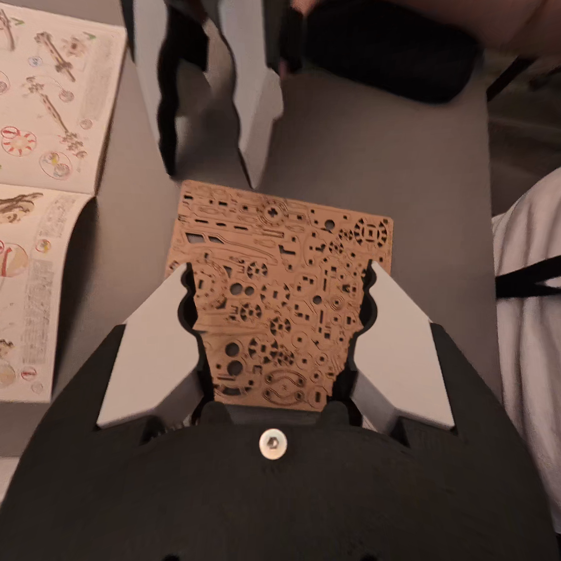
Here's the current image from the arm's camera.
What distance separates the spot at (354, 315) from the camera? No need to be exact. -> 19 centimeters
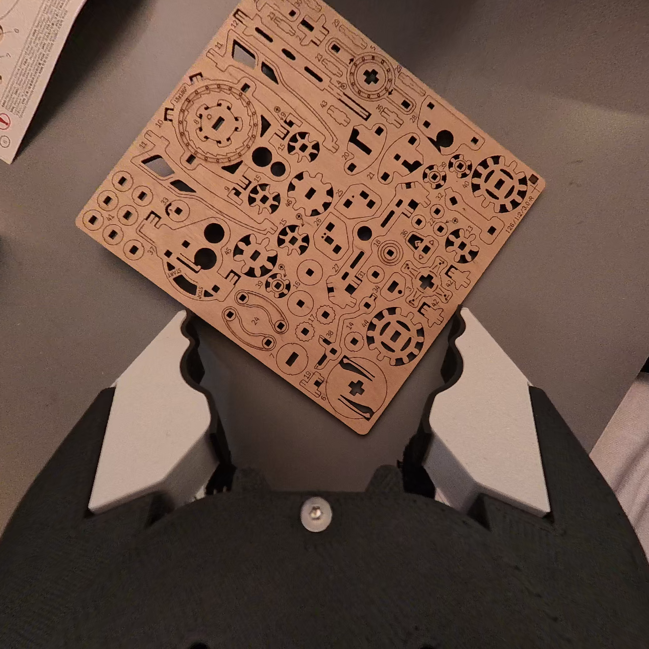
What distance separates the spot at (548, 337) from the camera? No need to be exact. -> 14 centimeters
